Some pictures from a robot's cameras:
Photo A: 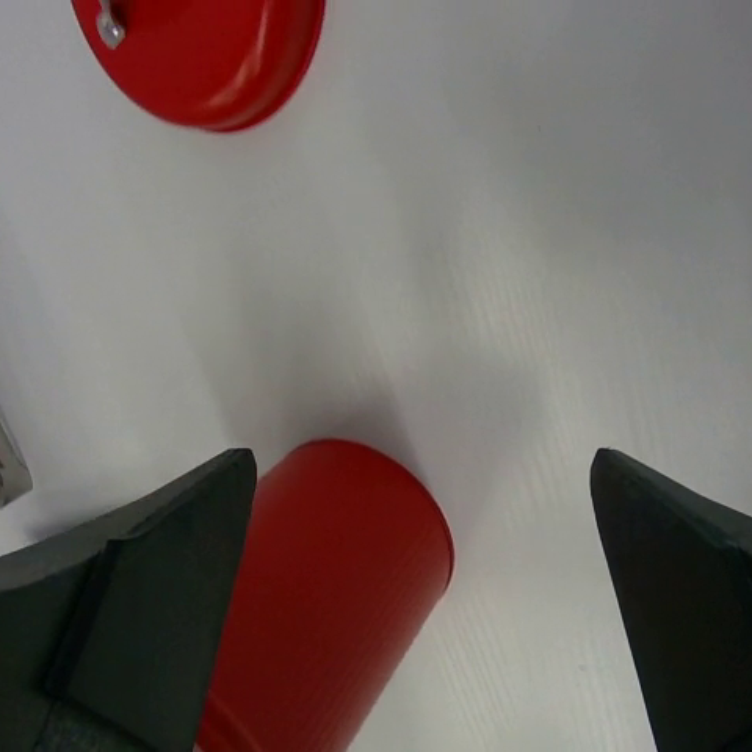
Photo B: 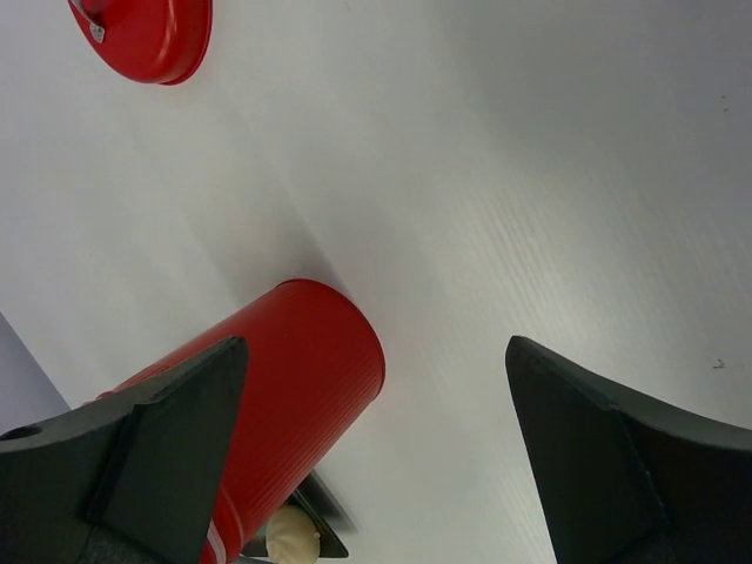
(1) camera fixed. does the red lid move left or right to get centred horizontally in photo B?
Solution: right
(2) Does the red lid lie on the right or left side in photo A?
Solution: left
